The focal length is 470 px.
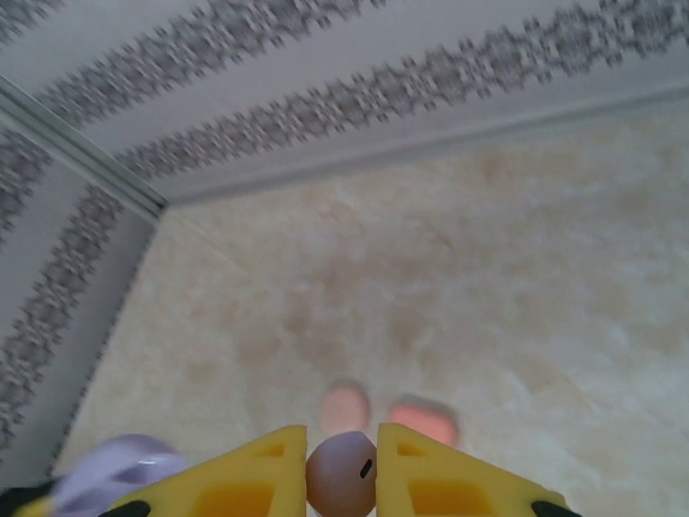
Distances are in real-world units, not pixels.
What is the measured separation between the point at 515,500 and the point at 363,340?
0.413 m

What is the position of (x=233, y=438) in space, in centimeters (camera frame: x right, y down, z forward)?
(-11.8, 19.1, 49.4)

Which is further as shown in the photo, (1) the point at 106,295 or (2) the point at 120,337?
(1) the point at 106,295

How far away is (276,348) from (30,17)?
47.3 centimetres

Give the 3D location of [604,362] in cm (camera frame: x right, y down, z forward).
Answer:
(19.6, 7.9, 35.3)

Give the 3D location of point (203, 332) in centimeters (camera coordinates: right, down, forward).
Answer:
(-18.1, 9.6, 60.0)

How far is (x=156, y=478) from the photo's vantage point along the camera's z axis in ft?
0.529

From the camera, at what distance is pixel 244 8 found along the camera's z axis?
475 millimetres

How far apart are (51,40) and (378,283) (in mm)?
490

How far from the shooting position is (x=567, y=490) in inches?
12.78

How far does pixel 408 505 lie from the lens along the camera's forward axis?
0.062 metres

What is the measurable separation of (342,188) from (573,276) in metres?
0.300

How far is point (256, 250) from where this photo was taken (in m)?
0.628

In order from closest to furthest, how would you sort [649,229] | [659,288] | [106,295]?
1. [659,288]
2. [649,229]
3. [106,295]

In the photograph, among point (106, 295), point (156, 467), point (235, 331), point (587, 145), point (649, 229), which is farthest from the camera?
point (106, 295)

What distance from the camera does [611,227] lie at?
15.80 inches

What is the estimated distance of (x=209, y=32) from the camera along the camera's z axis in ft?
1.669

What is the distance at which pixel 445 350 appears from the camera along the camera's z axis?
1.385 ft

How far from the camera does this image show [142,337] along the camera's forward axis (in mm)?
662

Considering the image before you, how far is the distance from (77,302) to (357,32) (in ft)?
1.927

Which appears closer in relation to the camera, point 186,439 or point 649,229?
point 649,229

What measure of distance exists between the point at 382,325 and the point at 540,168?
0.219 metres

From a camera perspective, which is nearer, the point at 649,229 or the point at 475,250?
the point at 649,229
